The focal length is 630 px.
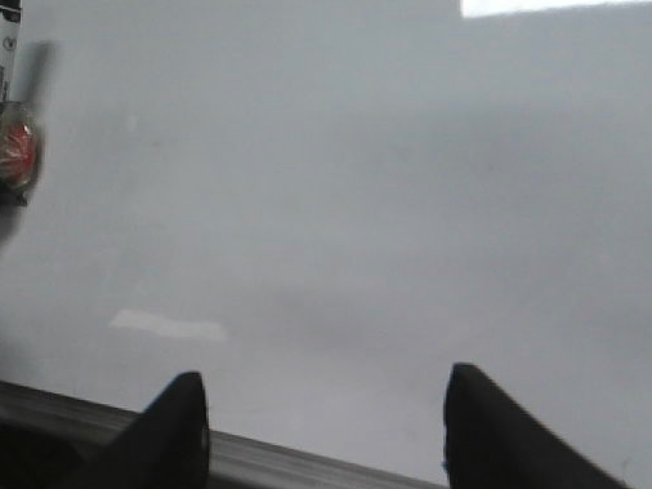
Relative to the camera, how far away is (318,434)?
0.899 ft

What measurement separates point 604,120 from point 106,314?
0.788 ft

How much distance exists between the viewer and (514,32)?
0.248m

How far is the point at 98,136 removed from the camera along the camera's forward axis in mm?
319

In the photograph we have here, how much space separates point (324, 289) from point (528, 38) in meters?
0.131

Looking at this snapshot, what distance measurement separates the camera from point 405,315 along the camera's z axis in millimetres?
263

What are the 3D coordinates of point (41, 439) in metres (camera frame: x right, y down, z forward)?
(-0.147, 0.100, 0.330)

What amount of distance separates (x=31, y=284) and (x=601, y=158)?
0.908 feet

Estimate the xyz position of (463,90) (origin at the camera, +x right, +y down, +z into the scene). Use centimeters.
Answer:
(5.5, -6.2, 25.4)

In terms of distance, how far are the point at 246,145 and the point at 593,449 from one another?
0.623ft

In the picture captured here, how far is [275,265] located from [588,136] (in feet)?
0.456

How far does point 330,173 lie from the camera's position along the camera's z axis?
27.4cm

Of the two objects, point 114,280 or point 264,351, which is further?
point 114,280

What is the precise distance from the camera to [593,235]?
0.237 m

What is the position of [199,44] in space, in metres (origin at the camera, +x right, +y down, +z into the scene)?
(-0.060, -0.094, 0.299)

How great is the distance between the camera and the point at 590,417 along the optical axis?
0.780ft

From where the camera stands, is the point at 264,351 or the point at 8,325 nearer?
the point at 264,351

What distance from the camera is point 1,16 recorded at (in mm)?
295

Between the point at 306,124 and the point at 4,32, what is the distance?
0.150 meters

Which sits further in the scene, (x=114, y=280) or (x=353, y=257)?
(x=114, y=280)

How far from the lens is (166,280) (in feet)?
0.994

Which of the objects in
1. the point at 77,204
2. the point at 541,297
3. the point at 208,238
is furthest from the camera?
the point at 77,204

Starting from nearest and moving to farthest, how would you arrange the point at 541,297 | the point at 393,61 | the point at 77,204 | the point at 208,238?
the point at 541,297 < the point at 393,61 < the point at 208,238 < the point at 77,204
